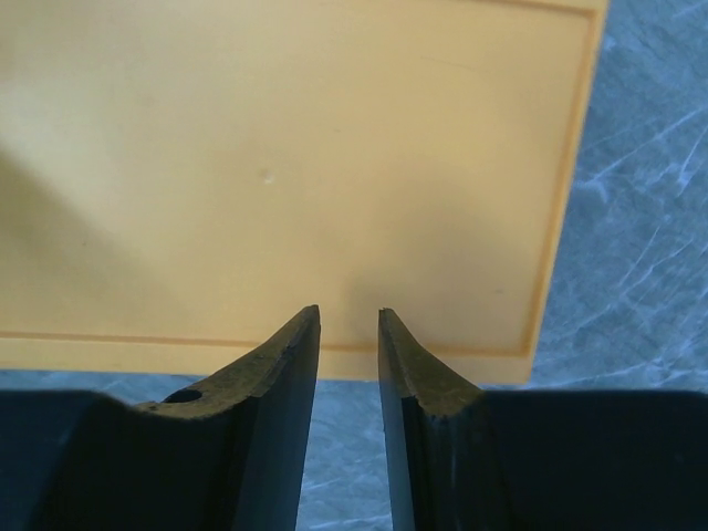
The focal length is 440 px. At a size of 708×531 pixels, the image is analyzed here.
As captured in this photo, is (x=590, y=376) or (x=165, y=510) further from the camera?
(x=590, y=376)

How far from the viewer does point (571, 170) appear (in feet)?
0.553

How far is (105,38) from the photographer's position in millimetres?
139

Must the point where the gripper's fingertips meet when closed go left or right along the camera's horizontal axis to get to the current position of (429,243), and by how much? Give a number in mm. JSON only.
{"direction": "right", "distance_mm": 31}

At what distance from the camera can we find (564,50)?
152 mm

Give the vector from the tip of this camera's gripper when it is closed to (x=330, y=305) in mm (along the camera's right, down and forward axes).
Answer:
(-8, -2, 24)

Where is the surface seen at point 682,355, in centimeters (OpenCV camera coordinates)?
(27.8, 8.0, 37.4)

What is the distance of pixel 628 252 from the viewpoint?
341mm

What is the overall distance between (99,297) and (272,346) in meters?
0.097

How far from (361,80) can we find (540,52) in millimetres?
64

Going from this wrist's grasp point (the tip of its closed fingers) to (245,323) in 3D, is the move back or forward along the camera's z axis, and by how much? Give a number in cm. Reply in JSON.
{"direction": "forward", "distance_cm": 2.2}

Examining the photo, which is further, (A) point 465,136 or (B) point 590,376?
(B) point 590,376

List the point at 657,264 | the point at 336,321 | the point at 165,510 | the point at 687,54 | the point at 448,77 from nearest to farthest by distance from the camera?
the point at 165,510
the point at 448,77
the point at 336,321
the point at 687,54
the point at 657,264

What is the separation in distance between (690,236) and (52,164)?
1.368 ft

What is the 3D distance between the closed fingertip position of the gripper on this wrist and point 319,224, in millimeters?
38

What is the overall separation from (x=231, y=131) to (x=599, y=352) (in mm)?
347

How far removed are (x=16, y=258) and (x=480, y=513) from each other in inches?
7.24

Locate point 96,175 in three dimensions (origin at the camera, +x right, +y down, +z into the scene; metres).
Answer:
(-0.093, -0.031, 0.151)

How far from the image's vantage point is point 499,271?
0.176 m

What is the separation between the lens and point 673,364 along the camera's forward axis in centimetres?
37.6

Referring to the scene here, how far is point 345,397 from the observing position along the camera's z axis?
1.152 feet

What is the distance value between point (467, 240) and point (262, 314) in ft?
0.280

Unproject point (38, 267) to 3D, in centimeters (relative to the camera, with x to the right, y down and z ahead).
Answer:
(-11.9, 0.1, 15.8)

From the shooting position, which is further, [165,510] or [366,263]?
[366,263]

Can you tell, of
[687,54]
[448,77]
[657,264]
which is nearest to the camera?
[448,77]

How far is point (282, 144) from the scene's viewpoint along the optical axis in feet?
0.504

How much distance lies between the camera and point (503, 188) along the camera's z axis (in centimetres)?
16.5
